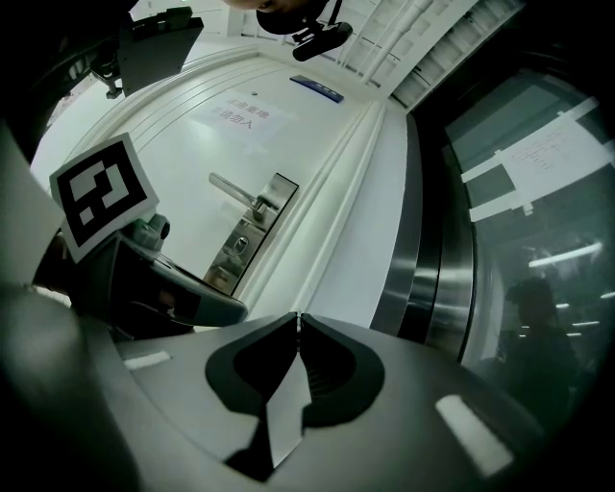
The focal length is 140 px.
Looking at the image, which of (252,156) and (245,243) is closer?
(245,243)

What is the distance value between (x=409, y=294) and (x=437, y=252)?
177 mm

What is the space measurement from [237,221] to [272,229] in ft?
0.262

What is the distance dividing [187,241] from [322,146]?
1.532ft

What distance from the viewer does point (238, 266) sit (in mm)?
271

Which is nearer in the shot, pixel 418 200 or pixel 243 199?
pixel 243 199

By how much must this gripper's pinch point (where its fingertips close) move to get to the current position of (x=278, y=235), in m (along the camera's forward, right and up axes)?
(0.185, -0.049, 0.066)

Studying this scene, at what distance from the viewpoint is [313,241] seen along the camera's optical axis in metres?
0.290

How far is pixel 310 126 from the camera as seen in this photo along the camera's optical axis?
1.421 feet

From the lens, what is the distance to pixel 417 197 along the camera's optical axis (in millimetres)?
393

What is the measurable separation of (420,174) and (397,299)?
451 mm

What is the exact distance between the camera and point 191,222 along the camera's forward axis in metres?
0.270

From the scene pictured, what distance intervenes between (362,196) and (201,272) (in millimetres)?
434

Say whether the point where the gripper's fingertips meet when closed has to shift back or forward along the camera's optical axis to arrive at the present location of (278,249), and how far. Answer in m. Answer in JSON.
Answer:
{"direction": "forward", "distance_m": 0.175}

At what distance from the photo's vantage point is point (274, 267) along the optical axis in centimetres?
26.8

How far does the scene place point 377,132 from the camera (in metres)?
0.473

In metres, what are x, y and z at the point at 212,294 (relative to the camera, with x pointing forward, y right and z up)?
(0.099, -0.073, -0.041)

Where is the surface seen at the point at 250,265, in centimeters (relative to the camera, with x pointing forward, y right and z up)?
(27.7, -11.1, -4.7)

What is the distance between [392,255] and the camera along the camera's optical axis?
37.4cm

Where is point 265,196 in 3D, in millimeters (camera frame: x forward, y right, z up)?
(328, -95, 108)

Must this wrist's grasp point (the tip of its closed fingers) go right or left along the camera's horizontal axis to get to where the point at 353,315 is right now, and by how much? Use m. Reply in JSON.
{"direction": "right", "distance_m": 0.115}

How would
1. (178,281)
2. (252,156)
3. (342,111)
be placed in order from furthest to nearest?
(342,111), (252,156), (178,281)

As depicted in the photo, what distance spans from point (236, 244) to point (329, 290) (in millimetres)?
214

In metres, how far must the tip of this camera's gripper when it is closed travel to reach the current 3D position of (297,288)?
0.154

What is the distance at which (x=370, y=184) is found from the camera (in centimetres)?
40.0

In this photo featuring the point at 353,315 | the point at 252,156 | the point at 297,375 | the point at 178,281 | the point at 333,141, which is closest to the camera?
the point at 178,281

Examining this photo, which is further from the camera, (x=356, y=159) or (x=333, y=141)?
(x=333, y=141)
